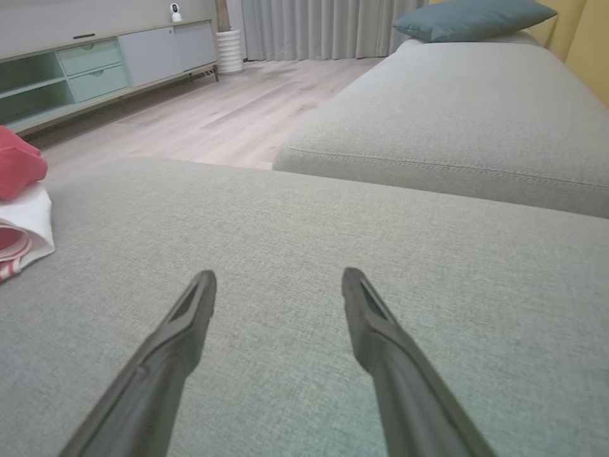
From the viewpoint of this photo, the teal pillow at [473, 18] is 4 feet away.
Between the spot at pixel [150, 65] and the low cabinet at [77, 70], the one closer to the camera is the low cabinet at [77, 70].
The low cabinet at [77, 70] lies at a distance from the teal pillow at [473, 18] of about 7 feet.
